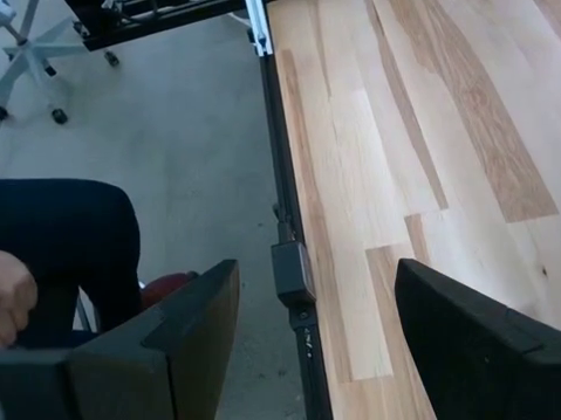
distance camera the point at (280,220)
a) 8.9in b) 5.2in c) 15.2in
c
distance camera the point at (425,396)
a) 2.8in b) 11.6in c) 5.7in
b
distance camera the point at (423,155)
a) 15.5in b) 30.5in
a
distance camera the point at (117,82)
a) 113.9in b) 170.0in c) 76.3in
c
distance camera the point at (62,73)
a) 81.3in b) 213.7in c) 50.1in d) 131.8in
a
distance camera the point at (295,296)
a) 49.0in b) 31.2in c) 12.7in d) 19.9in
c
